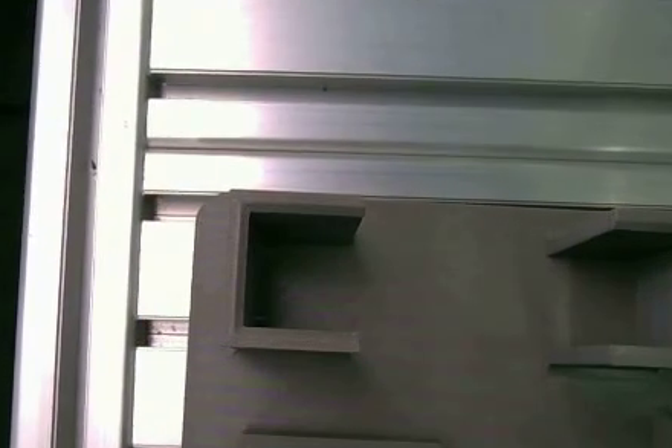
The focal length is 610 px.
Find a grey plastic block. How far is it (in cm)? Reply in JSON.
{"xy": [657, 298], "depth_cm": 17.1}
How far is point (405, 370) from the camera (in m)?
0.18
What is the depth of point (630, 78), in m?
0.19
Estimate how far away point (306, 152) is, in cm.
19.4
